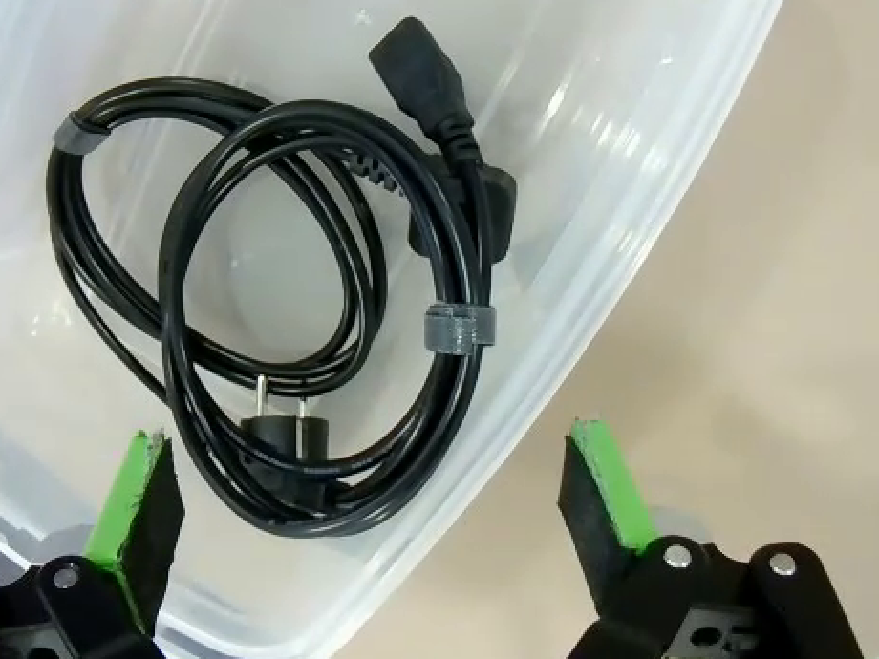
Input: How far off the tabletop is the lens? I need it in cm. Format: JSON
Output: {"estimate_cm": 27.7}
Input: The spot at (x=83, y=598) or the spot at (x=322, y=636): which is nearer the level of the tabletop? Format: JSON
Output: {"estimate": "spot at (x=322, y=636)"}
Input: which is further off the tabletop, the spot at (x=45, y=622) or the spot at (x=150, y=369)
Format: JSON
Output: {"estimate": "spot at (x=45, y=622)"}
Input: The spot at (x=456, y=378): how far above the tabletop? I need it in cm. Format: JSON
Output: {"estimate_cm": 10.0}
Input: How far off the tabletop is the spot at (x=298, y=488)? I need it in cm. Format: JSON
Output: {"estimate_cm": 8.1}
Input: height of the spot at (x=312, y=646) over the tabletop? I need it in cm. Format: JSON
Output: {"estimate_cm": 11.4}
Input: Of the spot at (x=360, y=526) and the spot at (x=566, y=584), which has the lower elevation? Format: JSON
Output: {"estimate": "spot at (x=566, y=584)"}
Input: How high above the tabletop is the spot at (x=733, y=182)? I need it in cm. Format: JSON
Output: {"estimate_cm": 0.0}
